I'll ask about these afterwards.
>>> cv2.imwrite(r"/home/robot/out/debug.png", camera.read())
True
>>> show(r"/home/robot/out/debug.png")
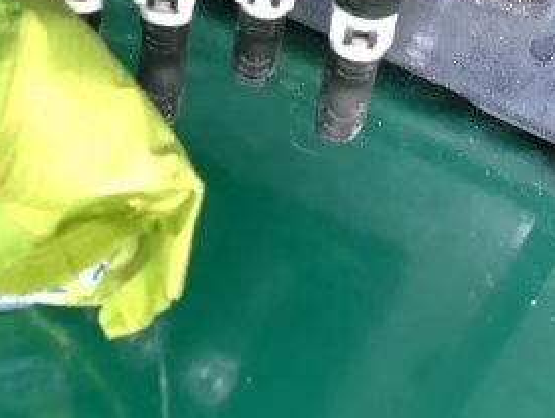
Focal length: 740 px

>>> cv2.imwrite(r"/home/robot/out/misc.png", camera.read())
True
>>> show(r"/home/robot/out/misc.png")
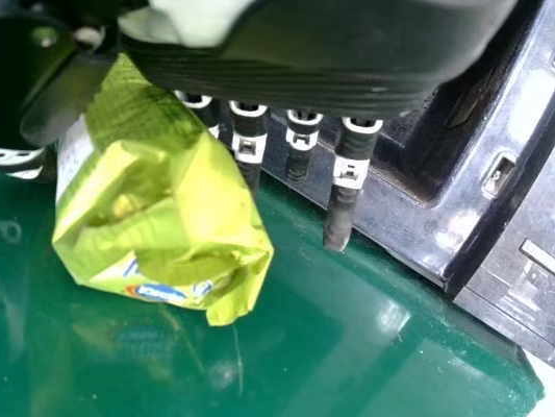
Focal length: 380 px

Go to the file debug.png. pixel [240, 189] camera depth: 165 mm
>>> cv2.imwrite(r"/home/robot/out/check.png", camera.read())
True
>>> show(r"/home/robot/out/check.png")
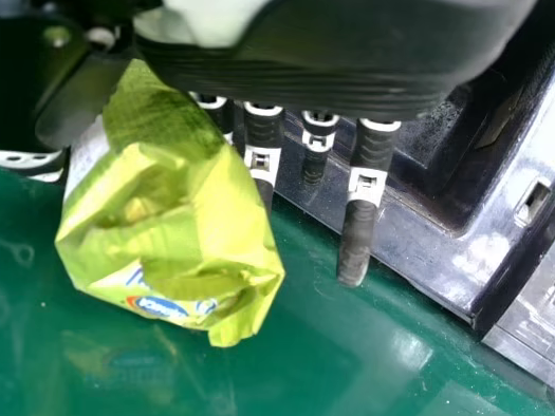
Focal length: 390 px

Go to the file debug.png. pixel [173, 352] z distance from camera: 119 mm
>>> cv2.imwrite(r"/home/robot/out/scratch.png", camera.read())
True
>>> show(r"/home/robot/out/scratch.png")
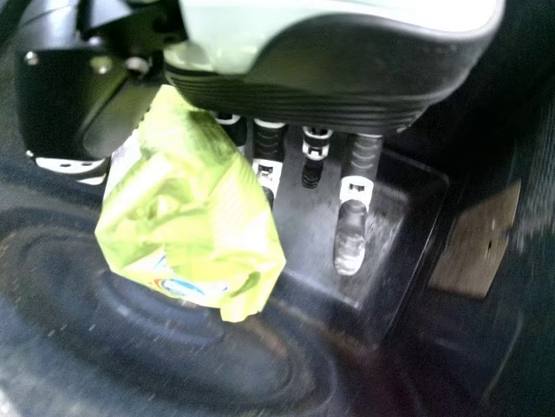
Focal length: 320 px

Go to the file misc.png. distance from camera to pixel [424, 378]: 133 mm
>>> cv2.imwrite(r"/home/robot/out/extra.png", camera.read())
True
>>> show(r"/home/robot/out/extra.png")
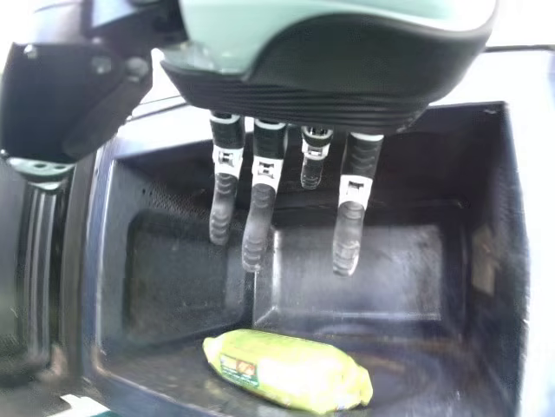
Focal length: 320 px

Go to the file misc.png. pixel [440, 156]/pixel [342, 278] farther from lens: pixel [440, 156]
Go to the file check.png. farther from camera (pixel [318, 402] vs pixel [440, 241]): pixel [440, 241]
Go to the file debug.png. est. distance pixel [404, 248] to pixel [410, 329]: 28 mm
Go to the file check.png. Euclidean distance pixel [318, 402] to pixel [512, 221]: 158 mm
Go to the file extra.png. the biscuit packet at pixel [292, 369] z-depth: 199 mm
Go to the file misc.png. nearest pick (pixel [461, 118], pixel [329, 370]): pixel [329, 370]
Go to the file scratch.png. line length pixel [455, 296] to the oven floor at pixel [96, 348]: 166 mm
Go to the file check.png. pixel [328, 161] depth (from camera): 231 mm
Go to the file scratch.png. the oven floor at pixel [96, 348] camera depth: 89 mm
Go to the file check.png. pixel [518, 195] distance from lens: 192 mm
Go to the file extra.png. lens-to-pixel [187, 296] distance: 340 mm
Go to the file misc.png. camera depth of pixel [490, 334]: 212 mm
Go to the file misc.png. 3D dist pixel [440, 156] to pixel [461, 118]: 29 mm
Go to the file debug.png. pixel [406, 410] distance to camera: 126 mm
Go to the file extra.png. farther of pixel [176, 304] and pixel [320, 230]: pixel [320, 230]
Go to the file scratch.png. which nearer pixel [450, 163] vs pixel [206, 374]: pixel [206, 374]
